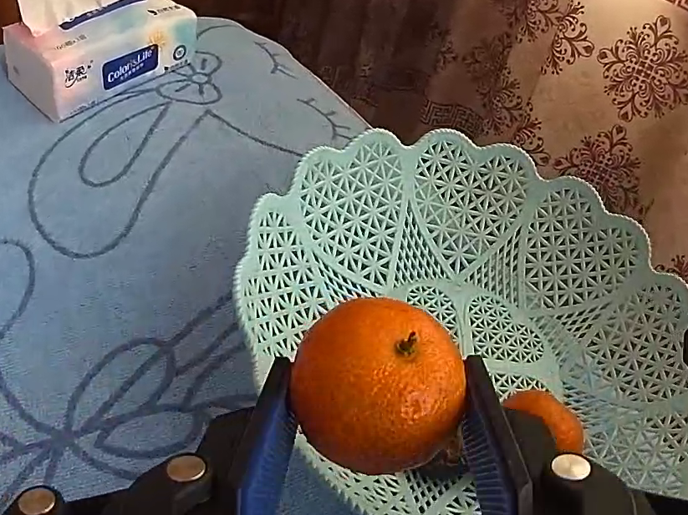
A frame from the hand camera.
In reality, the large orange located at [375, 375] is 4 cm wide.
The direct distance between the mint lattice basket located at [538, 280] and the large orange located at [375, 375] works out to 20 cm.
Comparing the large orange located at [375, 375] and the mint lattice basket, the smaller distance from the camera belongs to the large orange.
